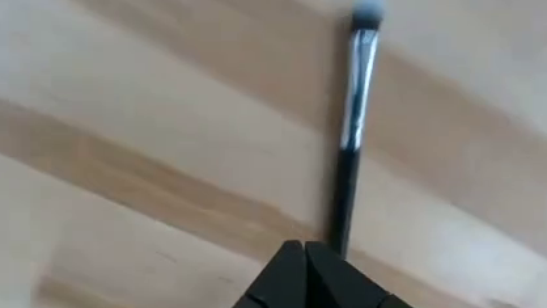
Q1. Need depth of the thin brush seen at (350, 144) from the camera. Report lengths in meters.
A1. approximately 0.122m

Q2. Need depth of the point at (407, 122) from the camera. Report lengths in meters.
A2. approximately 0.123m

Q3. Need depth of the point at (419, 77) from the camera. Report lengths in meters.
A3. approximately 0.120m

